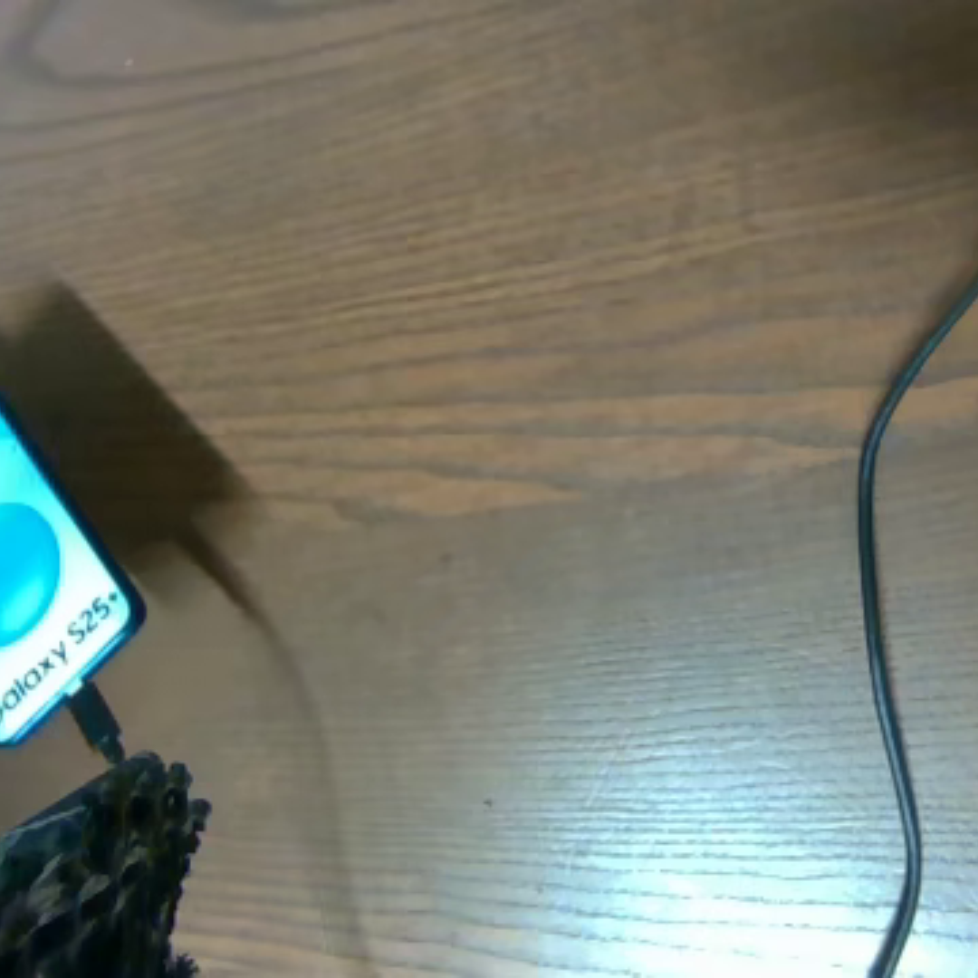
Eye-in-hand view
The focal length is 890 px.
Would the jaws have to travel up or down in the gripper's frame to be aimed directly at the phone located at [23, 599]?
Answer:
Down.
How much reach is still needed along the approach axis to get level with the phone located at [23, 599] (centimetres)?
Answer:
20.1 cm.
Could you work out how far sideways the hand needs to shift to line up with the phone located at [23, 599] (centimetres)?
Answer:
20.3 cm left.
